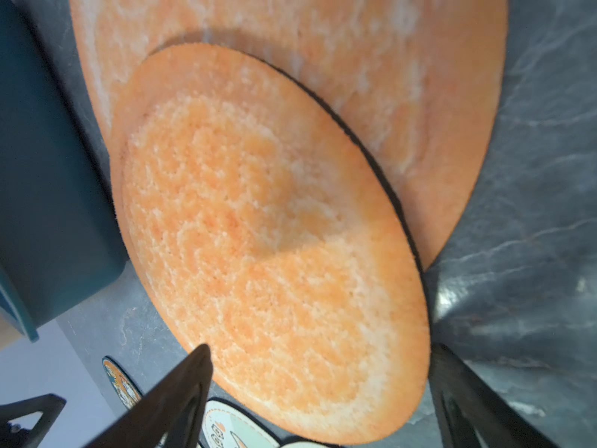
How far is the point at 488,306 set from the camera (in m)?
0.08

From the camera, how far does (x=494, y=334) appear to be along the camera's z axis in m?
0.08

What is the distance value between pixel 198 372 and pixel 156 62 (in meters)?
0.12

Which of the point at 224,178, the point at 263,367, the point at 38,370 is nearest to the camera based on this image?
the point at 224,178

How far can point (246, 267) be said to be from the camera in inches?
4.82

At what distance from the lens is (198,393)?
93 millimetres

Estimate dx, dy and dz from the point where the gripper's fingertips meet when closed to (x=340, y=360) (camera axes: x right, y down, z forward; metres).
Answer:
(0.011, 0.006, 0.014)

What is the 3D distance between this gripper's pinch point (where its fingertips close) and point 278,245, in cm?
4.5

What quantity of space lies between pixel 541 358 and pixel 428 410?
5.2cm

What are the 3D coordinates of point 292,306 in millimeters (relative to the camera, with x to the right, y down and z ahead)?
(-2, 34, 114)

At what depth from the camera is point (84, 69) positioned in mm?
160

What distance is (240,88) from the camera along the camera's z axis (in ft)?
0.30

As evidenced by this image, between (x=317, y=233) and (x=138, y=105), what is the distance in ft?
0.36

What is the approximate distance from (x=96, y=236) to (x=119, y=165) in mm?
73

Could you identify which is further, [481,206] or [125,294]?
[125,294]

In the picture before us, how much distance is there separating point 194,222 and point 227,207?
0.03m

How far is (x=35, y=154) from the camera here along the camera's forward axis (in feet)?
0.58

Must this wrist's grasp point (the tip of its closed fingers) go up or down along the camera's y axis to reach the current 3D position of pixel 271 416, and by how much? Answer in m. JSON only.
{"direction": "down", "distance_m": 0.064}

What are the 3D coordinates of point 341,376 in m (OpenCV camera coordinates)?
(0.020, 0.064, 0.113)

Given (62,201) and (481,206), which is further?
(62,201)

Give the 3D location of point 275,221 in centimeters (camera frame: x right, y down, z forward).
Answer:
(-0.9, -0.1, 10.2)

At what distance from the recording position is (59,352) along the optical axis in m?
0.65

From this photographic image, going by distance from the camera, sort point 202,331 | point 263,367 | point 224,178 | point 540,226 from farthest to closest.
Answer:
1. point 202,331
2. point 263,367
3. point 224,178
4. point 540,226

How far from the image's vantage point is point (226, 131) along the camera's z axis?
100 millimetres

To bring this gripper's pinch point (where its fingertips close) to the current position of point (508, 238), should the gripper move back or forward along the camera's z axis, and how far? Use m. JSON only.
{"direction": "back", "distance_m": 0.026}

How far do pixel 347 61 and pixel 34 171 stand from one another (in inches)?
8.33

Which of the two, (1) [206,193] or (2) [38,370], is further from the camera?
(2) [38,370]
